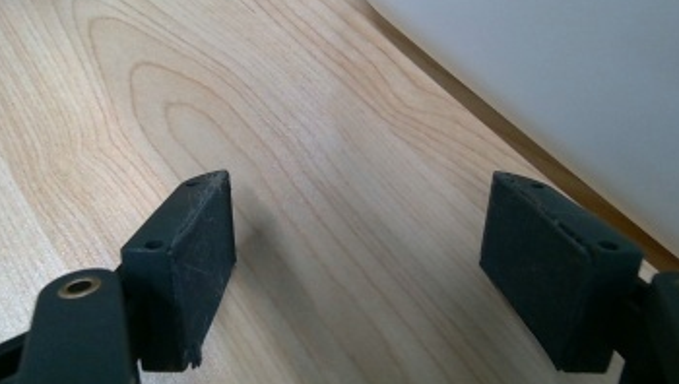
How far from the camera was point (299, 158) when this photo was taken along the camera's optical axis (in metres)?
0.119

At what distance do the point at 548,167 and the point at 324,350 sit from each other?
80 mm

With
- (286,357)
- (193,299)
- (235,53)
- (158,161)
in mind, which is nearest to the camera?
(193,299)

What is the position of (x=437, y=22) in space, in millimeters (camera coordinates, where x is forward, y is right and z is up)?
(114, 26, 46)

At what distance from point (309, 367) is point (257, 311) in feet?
0.058

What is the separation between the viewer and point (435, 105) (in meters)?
0.130

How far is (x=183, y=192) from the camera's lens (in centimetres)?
8.3

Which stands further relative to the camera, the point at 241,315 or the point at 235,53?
the point at 235,53

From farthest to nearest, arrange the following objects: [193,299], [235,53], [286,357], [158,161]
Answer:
[235,53]
[158,161]
[286,357]
[193,299]

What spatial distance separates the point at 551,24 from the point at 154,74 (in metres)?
0.112

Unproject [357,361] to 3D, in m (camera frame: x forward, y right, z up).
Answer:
(0.094, 0.004, -0.038)

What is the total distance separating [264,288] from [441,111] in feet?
0.241

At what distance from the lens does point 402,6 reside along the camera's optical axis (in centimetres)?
12.1

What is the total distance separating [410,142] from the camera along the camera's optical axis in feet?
0.403

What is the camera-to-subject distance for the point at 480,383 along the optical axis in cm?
9.3

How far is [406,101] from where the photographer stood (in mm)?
130

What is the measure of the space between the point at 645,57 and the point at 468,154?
4.9 cm

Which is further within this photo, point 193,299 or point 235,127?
point 235,127

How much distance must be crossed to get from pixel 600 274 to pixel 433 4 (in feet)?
0.267

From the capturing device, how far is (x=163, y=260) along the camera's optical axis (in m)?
0.064

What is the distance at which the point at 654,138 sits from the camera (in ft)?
0.283

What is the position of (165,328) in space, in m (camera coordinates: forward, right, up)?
(0.068, -0.028, -0.022)

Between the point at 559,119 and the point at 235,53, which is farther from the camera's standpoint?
the point at 235,53
